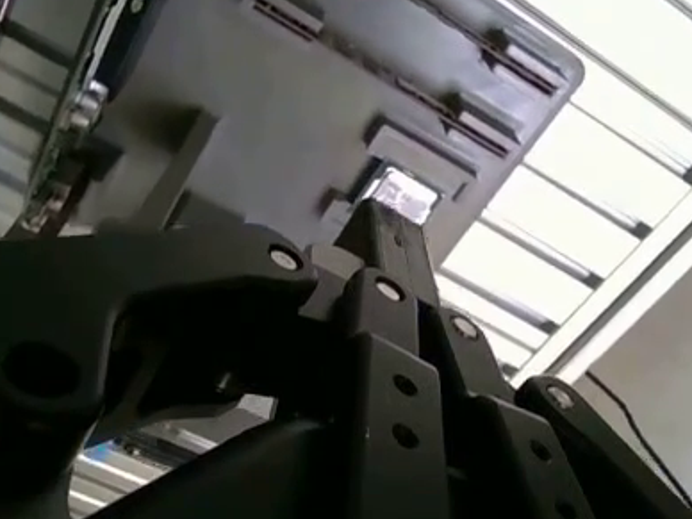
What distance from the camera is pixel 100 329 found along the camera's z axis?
78 millimetres

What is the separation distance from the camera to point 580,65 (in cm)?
33.5

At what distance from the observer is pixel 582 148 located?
0.365m

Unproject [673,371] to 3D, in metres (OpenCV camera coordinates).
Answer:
(0.659, 0.226, 1.404)

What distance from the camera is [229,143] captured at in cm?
35.9

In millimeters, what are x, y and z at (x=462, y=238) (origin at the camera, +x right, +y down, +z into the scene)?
(64, -12, 387)

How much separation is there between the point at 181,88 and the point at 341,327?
0.265 meters

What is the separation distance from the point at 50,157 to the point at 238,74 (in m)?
0.098

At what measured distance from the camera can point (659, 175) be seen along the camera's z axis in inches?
14.63

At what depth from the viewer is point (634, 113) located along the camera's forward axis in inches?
13.96

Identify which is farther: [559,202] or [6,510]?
[559,202]

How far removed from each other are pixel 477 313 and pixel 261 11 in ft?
0.701

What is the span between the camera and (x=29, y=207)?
0.295 m

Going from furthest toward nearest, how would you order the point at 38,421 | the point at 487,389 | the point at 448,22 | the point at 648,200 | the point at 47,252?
the point at 648,200
the point at 448,22
the point at 487,389
the point at 47,252
the point at 38,421

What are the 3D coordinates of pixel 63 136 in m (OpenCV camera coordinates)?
(-0.113, -0.049, 0.284)

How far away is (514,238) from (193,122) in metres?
0.183

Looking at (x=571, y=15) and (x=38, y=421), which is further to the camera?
(x=571, y=15)

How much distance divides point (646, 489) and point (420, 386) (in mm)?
36

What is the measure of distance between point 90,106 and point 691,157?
11.64 inches

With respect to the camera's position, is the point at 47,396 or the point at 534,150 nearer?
the point at 47,396

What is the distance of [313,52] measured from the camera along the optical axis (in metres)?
0.334

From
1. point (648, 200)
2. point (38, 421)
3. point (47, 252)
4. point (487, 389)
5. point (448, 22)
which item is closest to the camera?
point (38, 421)

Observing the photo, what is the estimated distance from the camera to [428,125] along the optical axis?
13.80 inches
